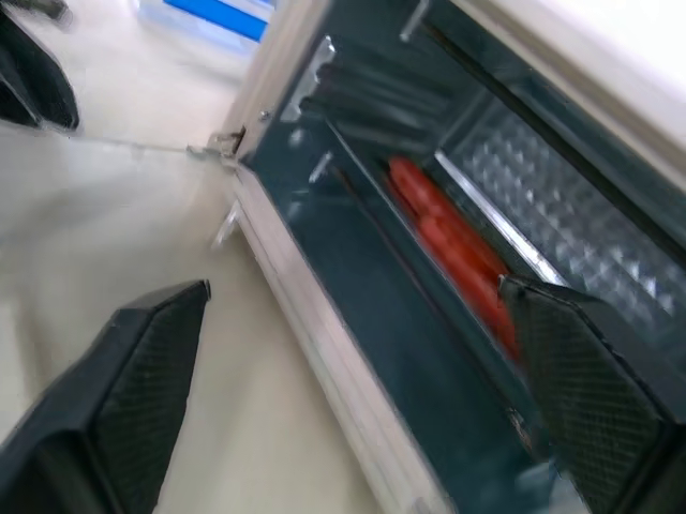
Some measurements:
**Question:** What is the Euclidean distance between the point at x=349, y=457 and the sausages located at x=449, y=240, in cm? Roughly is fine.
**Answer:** About 13 cm

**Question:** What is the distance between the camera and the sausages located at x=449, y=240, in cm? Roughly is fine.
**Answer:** About 24 cm

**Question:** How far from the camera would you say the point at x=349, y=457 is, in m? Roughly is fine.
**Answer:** About 0.23 m

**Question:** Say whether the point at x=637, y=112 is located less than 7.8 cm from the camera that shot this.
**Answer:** Nope

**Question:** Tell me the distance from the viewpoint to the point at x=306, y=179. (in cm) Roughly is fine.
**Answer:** About 30 cm

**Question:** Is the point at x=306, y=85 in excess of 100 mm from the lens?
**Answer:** Yep

